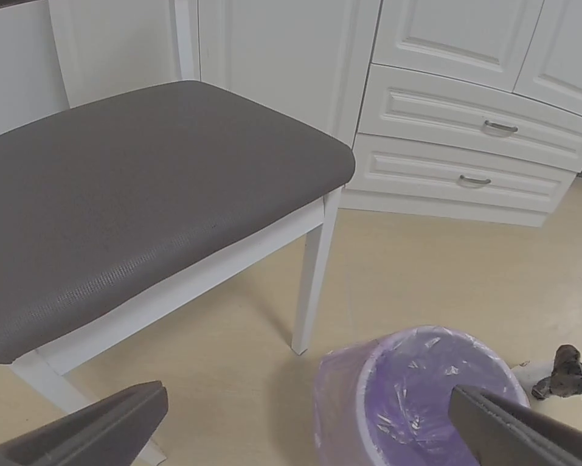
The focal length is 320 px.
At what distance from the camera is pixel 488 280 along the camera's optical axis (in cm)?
78.8

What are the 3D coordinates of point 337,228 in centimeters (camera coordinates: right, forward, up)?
(13.6, 91.3, 1.4)

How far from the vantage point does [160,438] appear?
1.518ft

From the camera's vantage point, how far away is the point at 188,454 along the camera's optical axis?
0.448 m

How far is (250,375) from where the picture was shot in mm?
566

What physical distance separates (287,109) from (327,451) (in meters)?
0.723

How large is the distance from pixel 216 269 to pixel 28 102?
3.319 feet

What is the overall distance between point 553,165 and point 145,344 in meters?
1.230

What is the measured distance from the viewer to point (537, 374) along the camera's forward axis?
515mm

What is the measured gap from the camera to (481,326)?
673mm

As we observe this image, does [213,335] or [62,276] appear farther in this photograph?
[213,335]

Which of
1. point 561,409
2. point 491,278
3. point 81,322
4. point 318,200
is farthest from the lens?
point 491,278

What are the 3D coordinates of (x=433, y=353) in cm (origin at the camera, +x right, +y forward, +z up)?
(19.9, 39.9, -16.9)

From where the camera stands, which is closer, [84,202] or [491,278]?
[84,202]

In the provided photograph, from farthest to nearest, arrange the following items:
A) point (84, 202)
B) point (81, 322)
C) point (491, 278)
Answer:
point (491, 278), point (84, 202), point (81, 322)

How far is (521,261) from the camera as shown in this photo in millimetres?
852

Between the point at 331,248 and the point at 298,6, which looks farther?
the point at 331,248

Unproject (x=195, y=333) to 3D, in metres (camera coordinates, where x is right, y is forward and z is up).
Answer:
(-0.199, 0.622, -0.208)

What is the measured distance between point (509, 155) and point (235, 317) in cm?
87.7

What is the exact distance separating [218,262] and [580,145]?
1.122 m

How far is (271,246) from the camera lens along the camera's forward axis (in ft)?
1.061

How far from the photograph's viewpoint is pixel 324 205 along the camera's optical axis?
36.3cm

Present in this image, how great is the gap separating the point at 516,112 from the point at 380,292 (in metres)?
0.620
